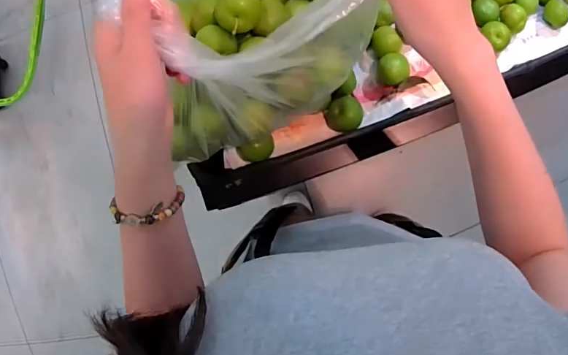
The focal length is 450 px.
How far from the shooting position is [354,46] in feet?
1.24

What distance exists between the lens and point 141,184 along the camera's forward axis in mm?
294

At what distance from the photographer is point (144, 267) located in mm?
332

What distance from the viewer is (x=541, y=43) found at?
0.50m

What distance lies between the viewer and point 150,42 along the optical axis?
262 millimetres

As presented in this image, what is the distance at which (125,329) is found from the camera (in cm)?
22.2

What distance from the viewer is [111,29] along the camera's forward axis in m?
0.25

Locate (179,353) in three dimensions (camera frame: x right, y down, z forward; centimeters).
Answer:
(-5.5, 9.9, 22.9)

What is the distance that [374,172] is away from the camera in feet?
4.93

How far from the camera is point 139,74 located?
261mm
